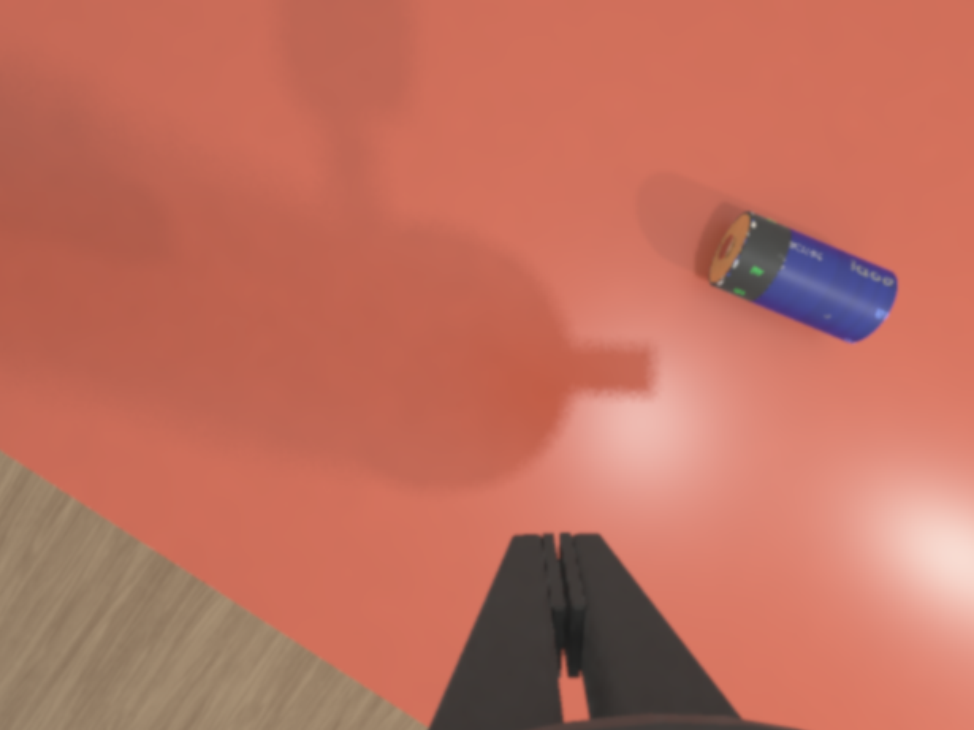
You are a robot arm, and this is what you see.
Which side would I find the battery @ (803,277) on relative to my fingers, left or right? right
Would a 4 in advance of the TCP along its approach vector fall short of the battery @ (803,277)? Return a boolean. false
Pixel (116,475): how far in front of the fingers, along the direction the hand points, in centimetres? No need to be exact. 10 cm
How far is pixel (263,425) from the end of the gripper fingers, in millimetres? 141 mm
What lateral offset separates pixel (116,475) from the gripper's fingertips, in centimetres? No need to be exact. left: 15 cm
